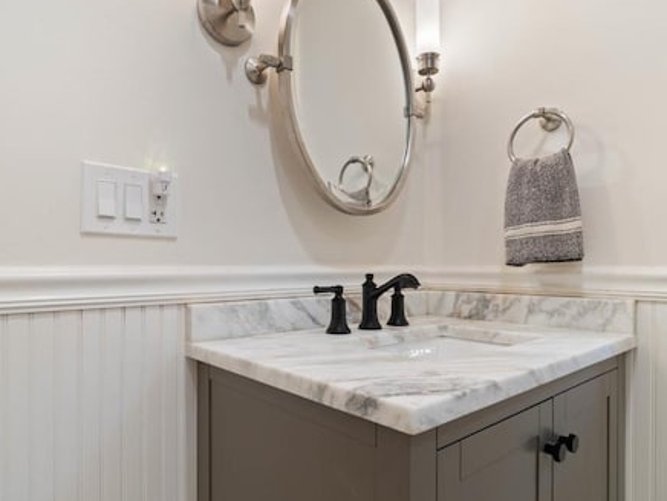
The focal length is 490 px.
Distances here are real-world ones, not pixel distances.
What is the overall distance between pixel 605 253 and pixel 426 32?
0.76 metres

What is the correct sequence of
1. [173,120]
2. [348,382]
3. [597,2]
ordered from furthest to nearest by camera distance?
[597,2]
[173,120]
[348,382]

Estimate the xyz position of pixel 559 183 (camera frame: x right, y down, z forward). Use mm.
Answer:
(505, -150, 1102)

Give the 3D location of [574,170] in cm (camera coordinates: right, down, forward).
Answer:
(56, -18, 114)

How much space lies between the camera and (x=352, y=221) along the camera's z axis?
1.26m

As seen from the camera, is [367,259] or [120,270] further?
[367,259]

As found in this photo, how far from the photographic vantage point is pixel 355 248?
4.16 feet

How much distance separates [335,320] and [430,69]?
0.79 meters

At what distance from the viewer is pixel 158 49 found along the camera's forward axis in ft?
3.00

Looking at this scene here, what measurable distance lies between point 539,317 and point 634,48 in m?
0.63

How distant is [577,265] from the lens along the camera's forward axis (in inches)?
45.6

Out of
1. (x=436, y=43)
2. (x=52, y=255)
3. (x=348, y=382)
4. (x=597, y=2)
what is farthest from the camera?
(x=436, y=43)

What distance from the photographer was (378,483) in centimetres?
59

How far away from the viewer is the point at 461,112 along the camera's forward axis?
139 cm

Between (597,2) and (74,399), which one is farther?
(597,2)

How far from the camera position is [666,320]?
3.36ft

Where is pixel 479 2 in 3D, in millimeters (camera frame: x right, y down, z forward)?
(400, -679, 1354)

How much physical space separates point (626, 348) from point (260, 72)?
96 cm

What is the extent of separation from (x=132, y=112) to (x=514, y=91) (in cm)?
94

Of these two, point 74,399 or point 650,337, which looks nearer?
point 74,399

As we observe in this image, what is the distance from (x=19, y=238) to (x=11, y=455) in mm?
333

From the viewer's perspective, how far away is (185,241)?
36.9 inches

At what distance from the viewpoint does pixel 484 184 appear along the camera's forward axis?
1.34m
